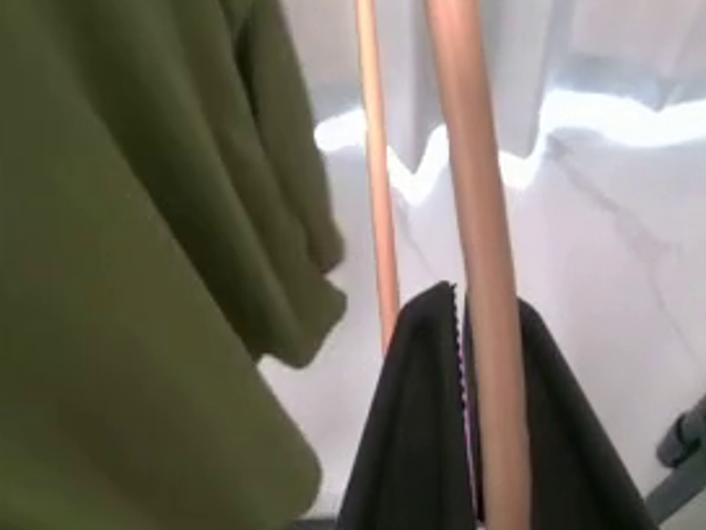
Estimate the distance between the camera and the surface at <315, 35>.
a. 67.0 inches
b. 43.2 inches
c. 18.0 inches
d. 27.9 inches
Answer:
b
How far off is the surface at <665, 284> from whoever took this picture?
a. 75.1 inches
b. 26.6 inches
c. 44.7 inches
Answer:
c
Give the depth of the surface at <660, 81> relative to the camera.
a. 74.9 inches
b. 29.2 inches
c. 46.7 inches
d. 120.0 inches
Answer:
c
